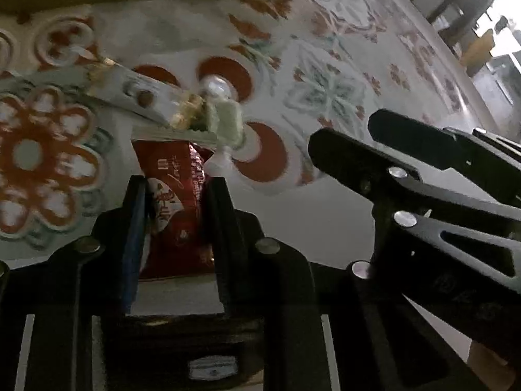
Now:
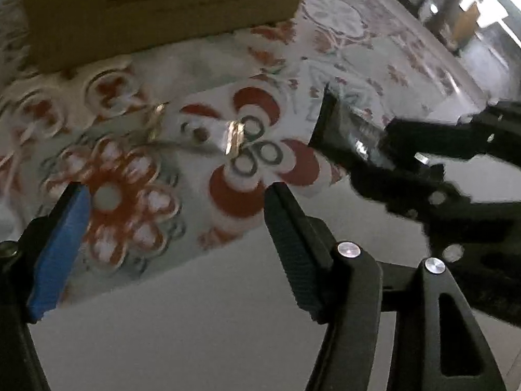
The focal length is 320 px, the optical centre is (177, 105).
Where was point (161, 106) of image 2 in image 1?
[110, 62]
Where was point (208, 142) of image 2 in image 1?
[152, 108]
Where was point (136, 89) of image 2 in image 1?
[90, 40]
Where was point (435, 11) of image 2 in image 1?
[450, 25]
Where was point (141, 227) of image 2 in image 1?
[56, 194]
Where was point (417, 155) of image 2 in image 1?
moved
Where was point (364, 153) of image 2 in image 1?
moved
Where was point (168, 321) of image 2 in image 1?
hidden
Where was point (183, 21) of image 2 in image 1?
out of view
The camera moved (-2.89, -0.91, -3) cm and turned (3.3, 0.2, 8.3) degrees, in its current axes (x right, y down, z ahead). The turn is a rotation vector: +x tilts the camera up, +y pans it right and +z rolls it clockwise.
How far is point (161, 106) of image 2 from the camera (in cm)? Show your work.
Same point in image 1: (110, 62)
Lens distortion: small
Without the rotation = (110, 62) rotated by (-3.3, -0.2, -8.3) degrees = (105, 91)
Shift in x = 105 - 161 = -56 px
Pixels from centre = 105 - 177 = -72 px
Depth = (focal length * move right - pixels from centre * move ahead) / shift = (320 * (-2.89) - (-72) * (-3)) / (-56) = (-924.8 - 216) / (-56) = -1140.8 / (-56) = 20.4 cm
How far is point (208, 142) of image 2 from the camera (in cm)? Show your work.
Same point in image 1: (152, 108)
Lens distortion: small
Without the rotation = (152, 108) rotated by (-3.3, -0.2, -8.3) degrees = (153, 130)
Shift in x = 153 - 208 = -55 px
Pixels from centre = 153 - 177 = -24 px
Depth = (focal length * move right - pixels from centre * move ahead) / shift = (320 * (-2.89) - (-24) * (-3)) / (-55) = (-924.8 - 72) / (-55) = -996.8 / (-55) = 18.1 cm
